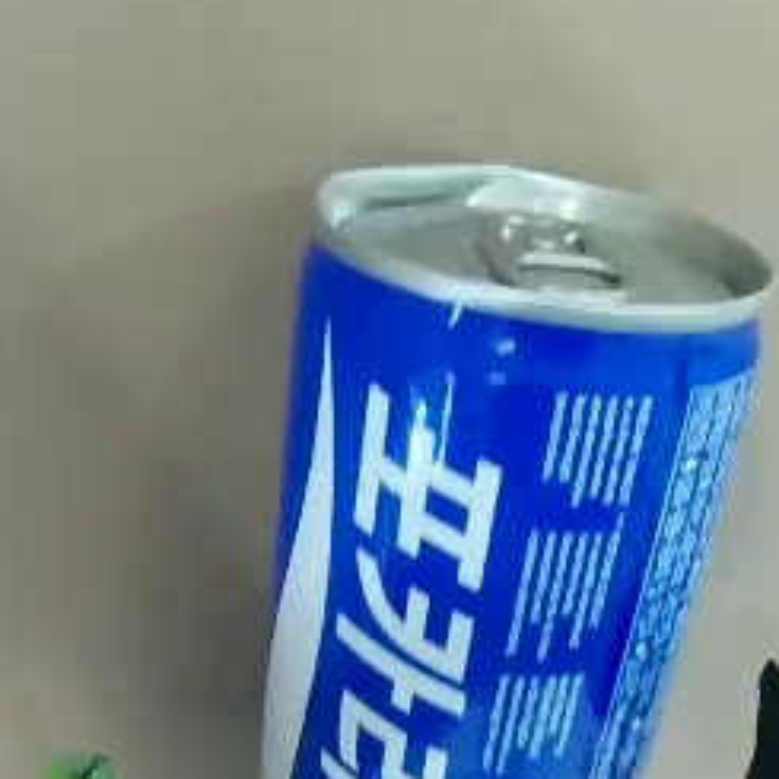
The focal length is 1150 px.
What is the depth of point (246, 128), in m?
0.140
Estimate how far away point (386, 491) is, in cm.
11.6
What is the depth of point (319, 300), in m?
0.117
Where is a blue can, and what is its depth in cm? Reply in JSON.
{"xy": [491, 637], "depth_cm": 11.8}
